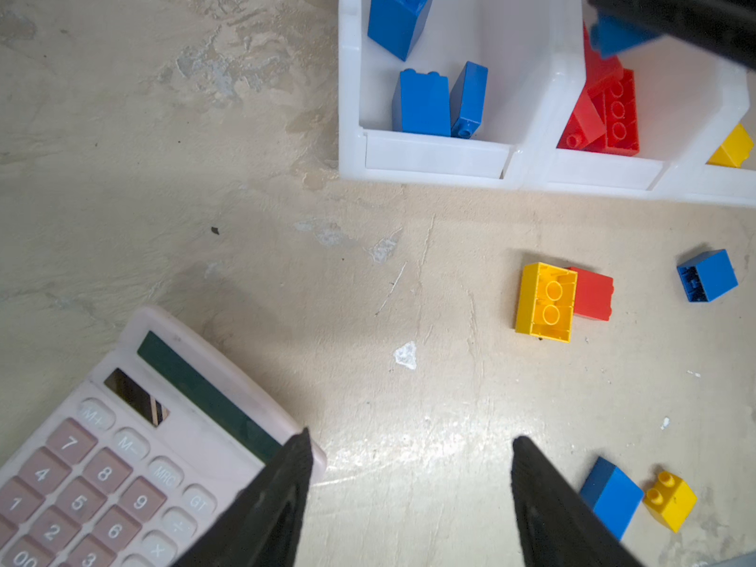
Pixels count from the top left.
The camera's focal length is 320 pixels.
The blue lego near <707, 274> sideways from the fingers: how far? No need to be exact. Reply in plain English.
Answer:
Should be 10 in right.
Is the gap between the fingertips and the yellow brick near <549, 282> smaller than 4 in? Answer yes or no.
Answer:
No.
From the tips of the fingers, how far forward along the approach axis is the blue lego near <707, 274>? No need to be exact. Reply in plain English.
Answer:
The blue lego near <707, 274> is 7 in ahead.
In the picture from the camera on the wrist, what's the up/down difference between the calculator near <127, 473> and the gripper's direction line? No need to be exact. Reply in plain English.
Answer:
Nudge it 3 in down.
what depth is the calculator at
No need to be exact. Reply in plain English.
Answer:
Around 6 in.
Quick one: fingertip distance to the red lego near <593, 284>? No need to be exact. Reply in plain English.
Answer:
That's about 8 in.
Determine whether the calculator is positioned to the right of the gripper in the frame. Answer yes or no.
Answer:
No.
